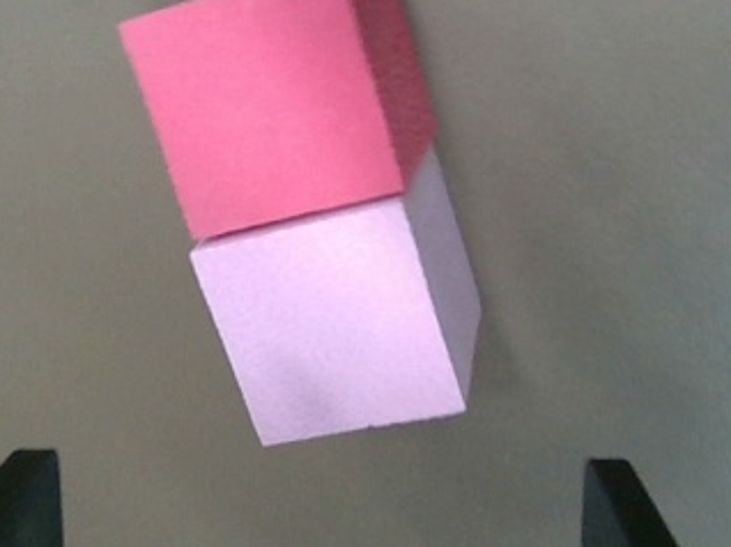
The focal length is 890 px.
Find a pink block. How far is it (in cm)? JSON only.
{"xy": [339, 318], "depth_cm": 23.1}
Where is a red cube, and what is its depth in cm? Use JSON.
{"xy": [263, 93], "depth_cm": 21.9}
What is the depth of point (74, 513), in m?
0.347
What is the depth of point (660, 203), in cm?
27.0
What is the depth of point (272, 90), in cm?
21.9
